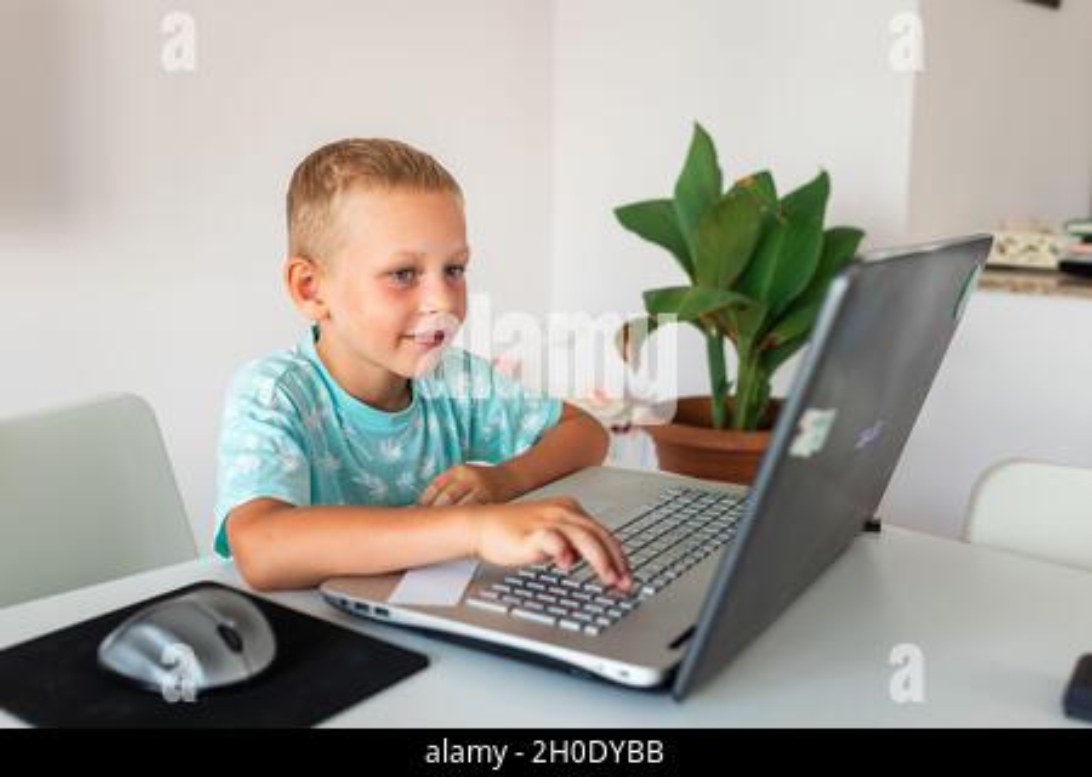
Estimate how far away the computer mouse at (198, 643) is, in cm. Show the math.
Edges: (106, 670), (260, 608)
Real size ≈ 10.4 cm
Size in the image = √((260 - 106)² + (670 - 608)²) = 166 px
Focal length ≈ 1180 px
Distance from the camera = focal length × real size / size in the image = 1180 × 10.4 / 166 = 73.9 cm
